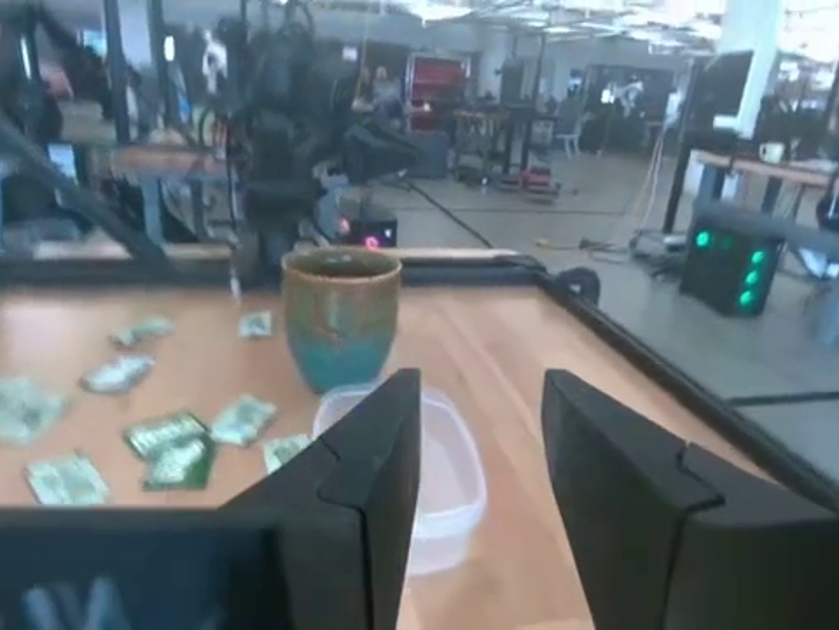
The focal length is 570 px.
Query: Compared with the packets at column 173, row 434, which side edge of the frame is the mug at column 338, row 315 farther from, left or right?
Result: Left.
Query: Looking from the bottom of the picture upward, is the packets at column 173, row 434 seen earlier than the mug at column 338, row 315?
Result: Yes.
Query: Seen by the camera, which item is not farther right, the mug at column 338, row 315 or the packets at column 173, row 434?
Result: The packets.
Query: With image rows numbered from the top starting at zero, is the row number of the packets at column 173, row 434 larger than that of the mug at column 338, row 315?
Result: Yes.
